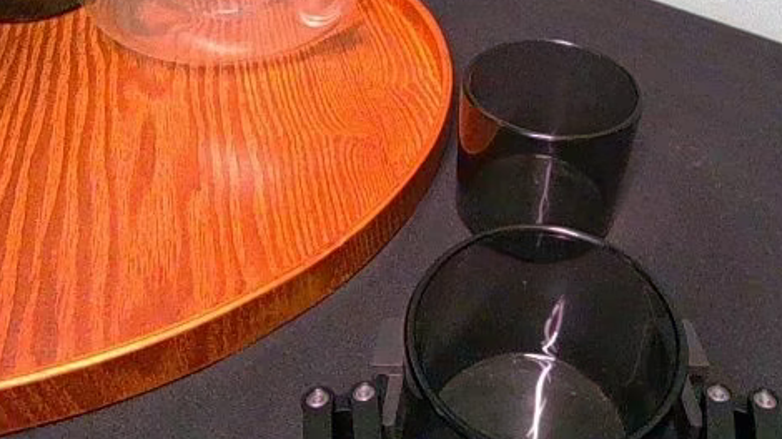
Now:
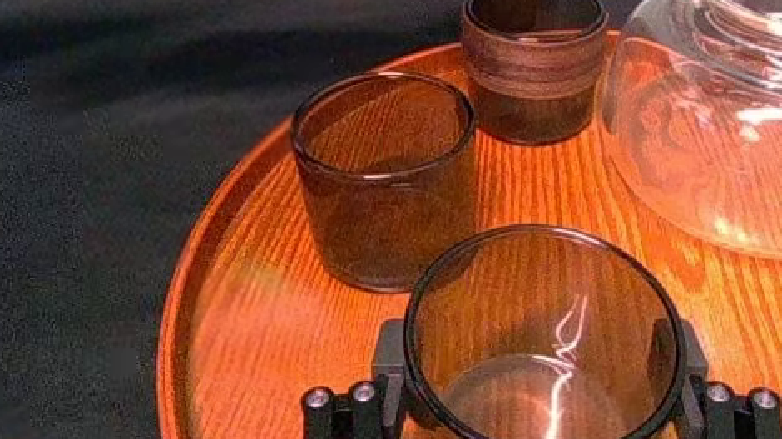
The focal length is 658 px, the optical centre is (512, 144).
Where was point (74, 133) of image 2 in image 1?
out of view
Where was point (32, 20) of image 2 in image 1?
out of view
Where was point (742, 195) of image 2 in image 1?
[177, 9]
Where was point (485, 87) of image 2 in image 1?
out of view
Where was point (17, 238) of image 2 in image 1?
out of view
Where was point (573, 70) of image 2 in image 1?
out of view
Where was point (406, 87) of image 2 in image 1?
out of view
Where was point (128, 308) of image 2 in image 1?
out of view
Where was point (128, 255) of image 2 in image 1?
out of view
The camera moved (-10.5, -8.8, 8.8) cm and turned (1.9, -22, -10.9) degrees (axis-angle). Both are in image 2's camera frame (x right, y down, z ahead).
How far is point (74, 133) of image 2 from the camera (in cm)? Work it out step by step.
Match in image 1: out of view, so can't triangulate
Estimated depth ≈ 33.6 cm
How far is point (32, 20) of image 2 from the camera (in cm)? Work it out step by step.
Match in image 1: out of view, so can't triangulate
Estimated depth ≈ 43.6 cm
